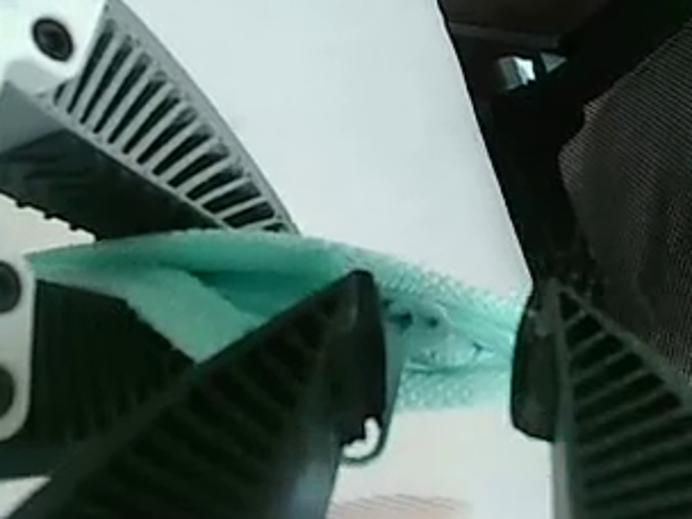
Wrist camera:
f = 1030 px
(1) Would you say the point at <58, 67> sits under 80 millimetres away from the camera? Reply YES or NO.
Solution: NO
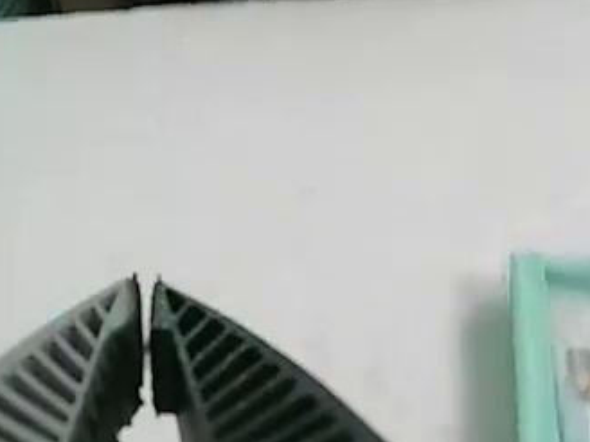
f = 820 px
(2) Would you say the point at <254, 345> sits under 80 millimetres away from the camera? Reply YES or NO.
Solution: NO
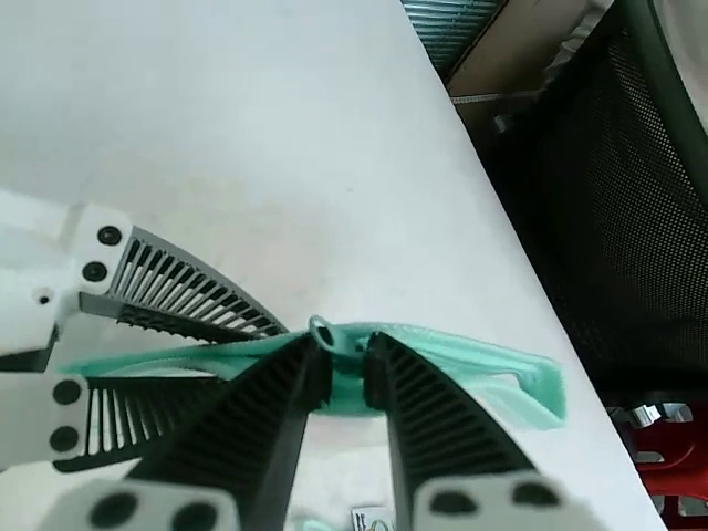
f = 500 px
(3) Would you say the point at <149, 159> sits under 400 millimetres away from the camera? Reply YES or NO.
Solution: YES
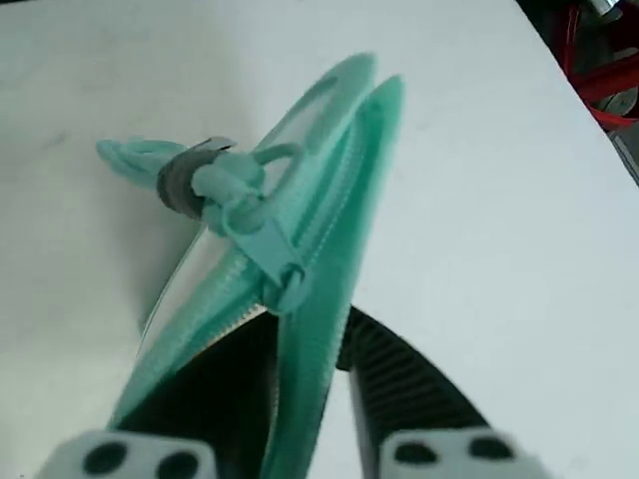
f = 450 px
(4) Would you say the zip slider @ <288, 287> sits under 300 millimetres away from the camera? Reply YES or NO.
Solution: YES
